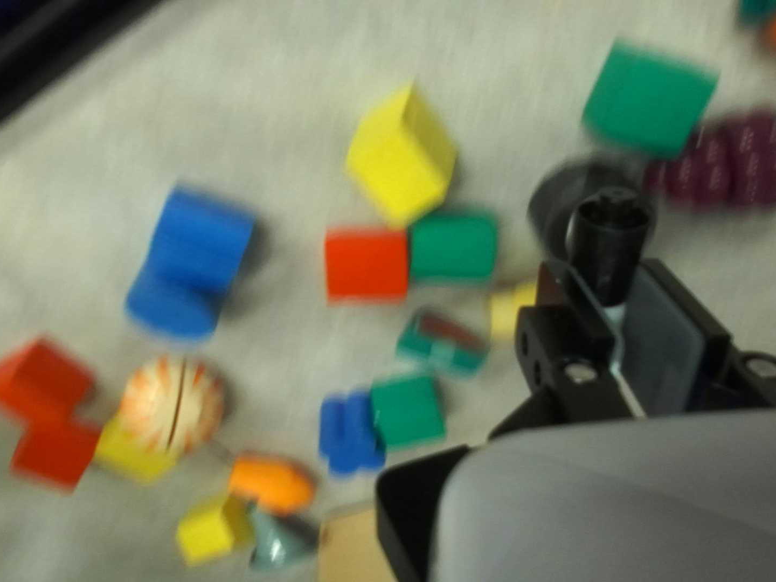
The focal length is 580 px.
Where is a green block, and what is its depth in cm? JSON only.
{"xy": [650, 97], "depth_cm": 23.9}
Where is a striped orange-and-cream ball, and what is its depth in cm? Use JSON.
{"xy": [172, 404], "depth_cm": 31.0}
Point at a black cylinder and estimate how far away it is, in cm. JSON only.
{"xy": [613, 254], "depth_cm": 14.7}
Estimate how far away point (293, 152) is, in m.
0.270
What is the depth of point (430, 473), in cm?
10.2
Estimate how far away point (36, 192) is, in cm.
27.3
